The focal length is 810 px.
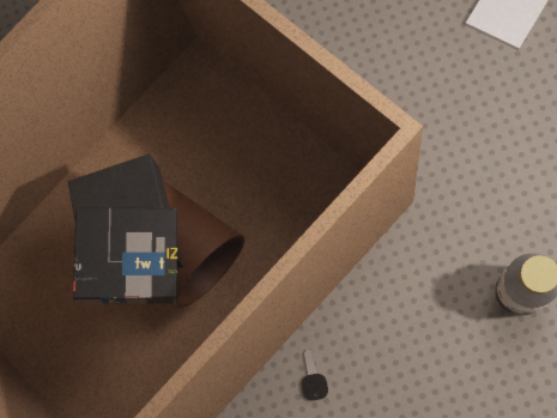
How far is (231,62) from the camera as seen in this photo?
2.757 feet

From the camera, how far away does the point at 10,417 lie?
2.221ft

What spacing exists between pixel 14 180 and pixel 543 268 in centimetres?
48.9

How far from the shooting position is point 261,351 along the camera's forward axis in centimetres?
70.8

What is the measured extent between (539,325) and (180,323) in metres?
0.340

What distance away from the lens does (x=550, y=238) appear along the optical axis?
0.767 metres

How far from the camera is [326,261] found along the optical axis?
0.652 m

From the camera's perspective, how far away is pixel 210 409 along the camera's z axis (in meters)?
0.706

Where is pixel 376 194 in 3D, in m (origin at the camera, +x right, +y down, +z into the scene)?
(0.075, -0.011, 0.622)

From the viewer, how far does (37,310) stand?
0.813 m

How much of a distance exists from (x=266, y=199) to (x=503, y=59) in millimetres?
273

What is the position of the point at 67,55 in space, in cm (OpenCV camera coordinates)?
(-18.5, -13.4, 70.6)

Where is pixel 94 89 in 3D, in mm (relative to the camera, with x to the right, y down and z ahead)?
(-177, -115, 775)

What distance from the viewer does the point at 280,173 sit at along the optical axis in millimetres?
814

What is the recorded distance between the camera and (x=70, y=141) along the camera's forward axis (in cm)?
80.5
